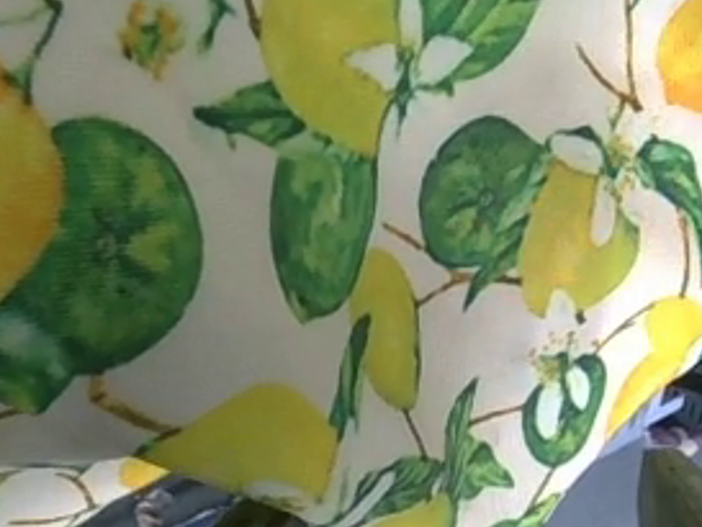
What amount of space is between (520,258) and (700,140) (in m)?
0.04

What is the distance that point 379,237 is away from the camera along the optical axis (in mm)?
122

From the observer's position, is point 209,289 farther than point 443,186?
No

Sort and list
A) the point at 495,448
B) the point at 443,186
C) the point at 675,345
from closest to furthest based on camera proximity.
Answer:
the point at 443,186 → the point at 495,448 → the point at 675,345

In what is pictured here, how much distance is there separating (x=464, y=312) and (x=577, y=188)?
23mm

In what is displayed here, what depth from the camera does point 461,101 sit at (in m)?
0.13

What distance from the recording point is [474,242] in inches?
5.37

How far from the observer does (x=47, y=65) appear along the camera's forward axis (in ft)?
0.29

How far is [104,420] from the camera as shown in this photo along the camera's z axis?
10.3cm

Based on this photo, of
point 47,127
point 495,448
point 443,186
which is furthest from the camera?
point 495,448

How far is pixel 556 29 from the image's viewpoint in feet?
0.45

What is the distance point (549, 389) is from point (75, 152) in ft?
0.28

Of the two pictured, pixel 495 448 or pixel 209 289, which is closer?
pixel 209 289

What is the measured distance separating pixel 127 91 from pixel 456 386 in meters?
0.07

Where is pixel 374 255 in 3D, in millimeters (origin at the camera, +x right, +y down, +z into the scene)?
(3, -1, 122)

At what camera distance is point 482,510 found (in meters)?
0.15

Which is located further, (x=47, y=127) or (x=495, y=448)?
(x=495, y=448)

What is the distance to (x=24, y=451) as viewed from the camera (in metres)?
0.10

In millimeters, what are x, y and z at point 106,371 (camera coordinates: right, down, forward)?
(-21, 10, 101)

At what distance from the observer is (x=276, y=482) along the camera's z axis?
0.12 meters

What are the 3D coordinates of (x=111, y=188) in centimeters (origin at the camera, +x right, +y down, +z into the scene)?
(-1.9, -0.6, 9.5)

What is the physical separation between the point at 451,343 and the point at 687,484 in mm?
35
